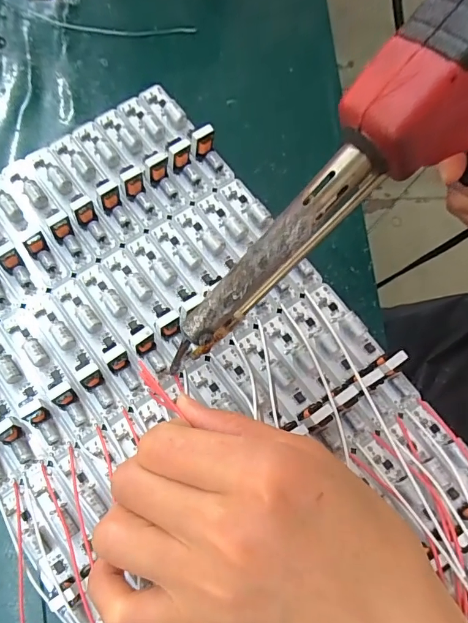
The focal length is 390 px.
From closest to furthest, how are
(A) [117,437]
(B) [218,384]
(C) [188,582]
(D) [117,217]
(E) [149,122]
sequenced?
(C) [188,582]
(A) [117,437]
(B) [218,384]
(D) [117,217]
(E) [149,122]

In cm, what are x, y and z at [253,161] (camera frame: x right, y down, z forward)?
(0.5, -7.7, 25.5)

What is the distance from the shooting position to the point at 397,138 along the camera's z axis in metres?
0.14

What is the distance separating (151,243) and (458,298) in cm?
31.0

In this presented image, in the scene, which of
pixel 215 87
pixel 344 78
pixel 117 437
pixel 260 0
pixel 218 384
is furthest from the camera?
pixel 344 78

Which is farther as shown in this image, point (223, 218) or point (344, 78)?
point (344, 78)

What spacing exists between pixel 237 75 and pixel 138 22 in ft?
0.24

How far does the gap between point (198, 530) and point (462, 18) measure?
157 millimetres

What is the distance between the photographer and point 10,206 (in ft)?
0.67

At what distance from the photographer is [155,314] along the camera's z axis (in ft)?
0.65

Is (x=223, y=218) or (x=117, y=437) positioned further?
(x=223, y=218)

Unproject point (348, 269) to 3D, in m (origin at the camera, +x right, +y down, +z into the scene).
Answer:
(0.056, -0.015, 0.234)

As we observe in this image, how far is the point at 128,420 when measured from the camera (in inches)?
6.76

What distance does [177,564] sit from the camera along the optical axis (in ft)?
0.35

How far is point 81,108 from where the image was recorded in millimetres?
252

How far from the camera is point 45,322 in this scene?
18.6 centimetres

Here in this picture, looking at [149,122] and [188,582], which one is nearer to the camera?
[188,582]

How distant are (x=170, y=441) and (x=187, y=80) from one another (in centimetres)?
22.9

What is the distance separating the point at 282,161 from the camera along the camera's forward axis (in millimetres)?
257

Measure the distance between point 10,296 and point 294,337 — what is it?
146 millimetres

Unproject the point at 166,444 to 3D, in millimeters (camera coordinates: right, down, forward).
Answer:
(-23, 45, 121)

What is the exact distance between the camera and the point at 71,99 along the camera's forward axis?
0.25 metres
